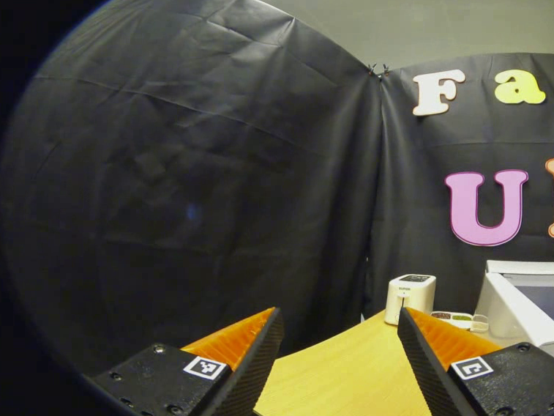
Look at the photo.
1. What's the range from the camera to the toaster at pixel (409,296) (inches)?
About 20 inches
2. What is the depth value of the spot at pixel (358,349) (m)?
About 0.42 meters
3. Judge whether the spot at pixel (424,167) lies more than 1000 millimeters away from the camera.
No
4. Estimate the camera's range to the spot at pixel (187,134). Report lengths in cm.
About 50 centimeters
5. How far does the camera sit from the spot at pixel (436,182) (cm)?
About 71 centimeters
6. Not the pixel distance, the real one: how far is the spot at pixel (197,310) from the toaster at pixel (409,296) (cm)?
About 53 centimeters
